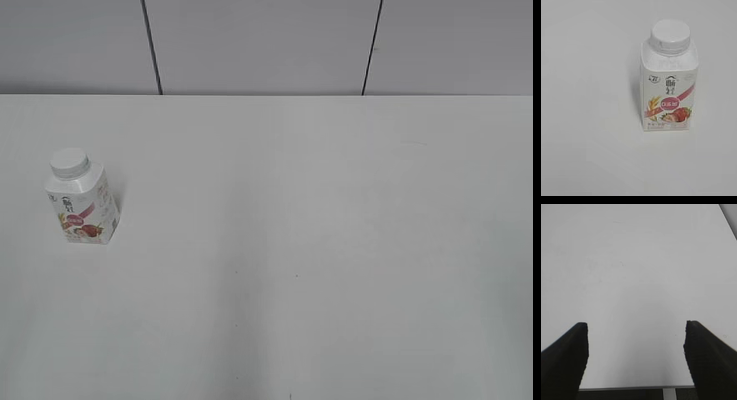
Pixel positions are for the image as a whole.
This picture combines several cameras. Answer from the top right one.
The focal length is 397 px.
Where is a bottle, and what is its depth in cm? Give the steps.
Position in the image: (669, 83)
Edges: (641, 75), (696, 75)
Size in the image = 696 − 641 = 55 px
Real size ≈ 5.4 cm
Depth = focal length × real size ÷ size in the image = 397 × 5.4 ÷ 55 = 39.0 cm
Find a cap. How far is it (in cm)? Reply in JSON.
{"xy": [670, 34], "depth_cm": 36.5}
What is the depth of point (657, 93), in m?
0.400
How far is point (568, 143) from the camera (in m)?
0.449
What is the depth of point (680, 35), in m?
0.363
